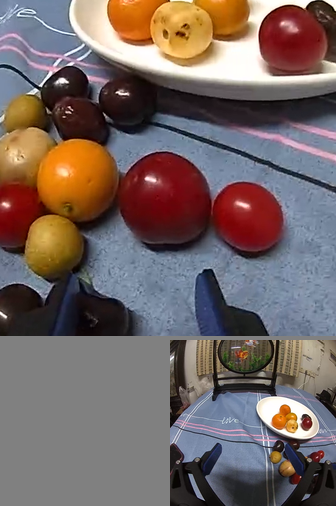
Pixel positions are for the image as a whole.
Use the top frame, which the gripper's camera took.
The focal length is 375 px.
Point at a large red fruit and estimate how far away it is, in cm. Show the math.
Position in the image: (163, 198)
Edges: (148, 153), (180, 247)
Size in the image = √((180 − 148)² + (247 − 153)²) = 99 px
True size ≈ 4.0 cm
Distance from the camera = focal length × true size / size in the image = 375 × 4.0 / 99 = 15.2 cm
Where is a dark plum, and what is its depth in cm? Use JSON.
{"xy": [102, 328], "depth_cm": 12.5}
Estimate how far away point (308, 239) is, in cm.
14.9
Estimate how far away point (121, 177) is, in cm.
19.2
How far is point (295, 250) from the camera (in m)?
0.148
